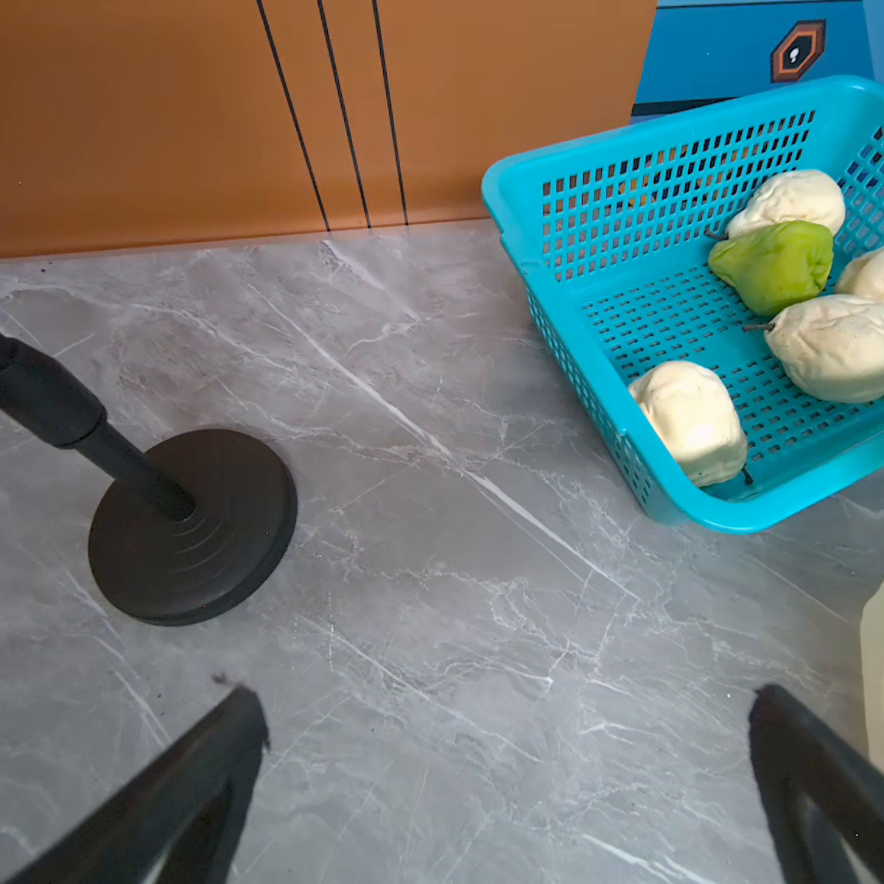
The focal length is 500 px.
Centering the claw on the green pear at <776, 265> means moving it 19.9 cm to the right and 2.6 cm up.
The axial distance from the jaws to the stand at <193, 523> is 17.6 cm.
The lateral shift required before the jaws line up with the stand at <193, 523> is 18.7 cm to the left.
The fingertips would draw even with the green pear at <776, 265> after a forward move of 32.3 cm.
